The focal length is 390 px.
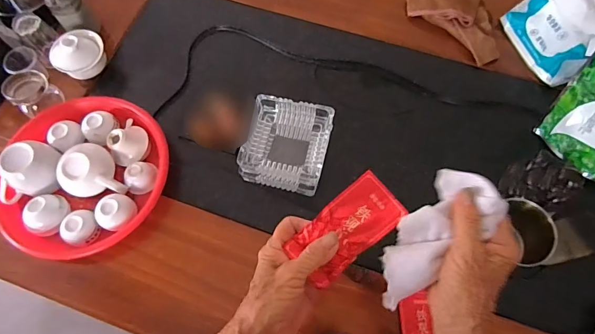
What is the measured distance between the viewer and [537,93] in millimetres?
667

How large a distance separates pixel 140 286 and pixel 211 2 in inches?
20.46

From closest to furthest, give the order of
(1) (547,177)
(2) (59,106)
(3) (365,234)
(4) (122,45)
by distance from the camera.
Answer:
1. (3) (365,234)
2. (1) (547,177)
3. (2) (59,106)
4. (4) (122,45)

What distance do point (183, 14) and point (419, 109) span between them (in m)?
0.47

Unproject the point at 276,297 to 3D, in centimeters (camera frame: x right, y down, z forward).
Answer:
(-1.8, 11.1, 33.1)

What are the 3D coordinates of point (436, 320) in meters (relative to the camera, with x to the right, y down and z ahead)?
(0.121, 0.133, 0.336)

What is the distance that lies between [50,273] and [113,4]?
49.7 cm

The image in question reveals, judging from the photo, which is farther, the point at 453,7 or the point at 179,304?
the point at 453,7

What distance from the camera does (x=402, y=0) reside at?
72.7 cm

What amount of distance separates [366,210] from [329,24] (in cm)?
46.6

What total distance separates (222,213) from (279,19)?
37.9 centimetres

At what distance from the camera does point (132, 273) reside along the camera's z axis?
1.872 feet

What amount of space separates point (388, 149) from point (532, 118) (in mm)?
247

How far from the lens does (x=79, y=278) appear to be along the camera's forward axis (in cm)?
57.2

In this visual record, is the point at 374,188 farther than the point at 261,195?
No

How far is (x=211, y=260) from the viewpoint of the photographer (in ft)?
1.85

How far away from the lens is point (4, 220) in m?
0.58

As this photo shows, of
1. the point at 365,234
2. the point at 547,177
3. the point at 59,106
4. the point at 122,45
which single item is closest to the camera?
the point at 365,234

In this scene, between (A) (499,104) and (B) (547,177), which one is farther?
(A) (499,104)

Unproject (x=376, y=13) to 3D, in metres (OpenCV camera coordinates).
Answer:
(0.148, -0.287, 0.729)

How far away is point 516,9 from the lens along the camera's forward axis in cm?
68.0

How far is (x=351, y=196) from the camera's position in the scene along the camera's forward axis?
376mm

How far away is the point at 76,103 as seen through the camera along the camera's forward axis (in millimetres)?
639
